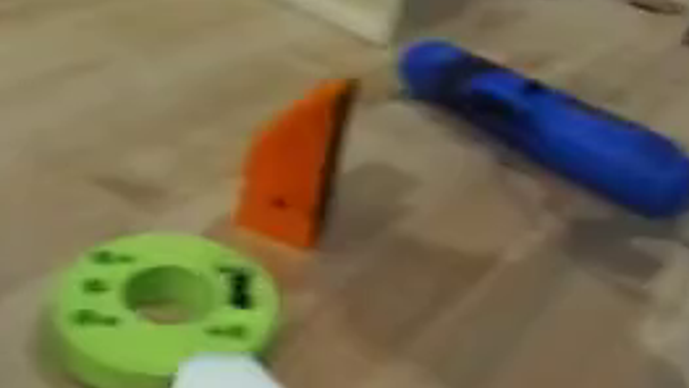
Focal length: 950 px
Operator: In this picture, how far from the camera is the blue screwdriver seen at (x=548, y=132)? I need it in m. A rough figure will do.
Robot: Around 0.55 m.
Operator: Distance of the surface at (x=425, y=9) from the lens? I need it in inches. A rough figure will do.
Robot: Around 28 in.
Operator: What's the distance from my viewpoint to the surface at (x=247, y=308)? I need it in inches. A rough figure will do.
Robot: Around 15 in.
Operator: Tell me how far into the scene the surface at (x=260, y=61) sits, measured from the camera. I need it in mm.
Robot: Around 628 mm.
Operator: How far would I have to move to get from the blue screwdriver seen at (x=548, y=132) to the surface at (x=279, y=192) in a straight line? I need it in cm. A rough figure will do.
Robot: Around 18 cm.
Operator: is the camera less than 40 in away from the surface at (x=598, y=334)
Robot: Yes.
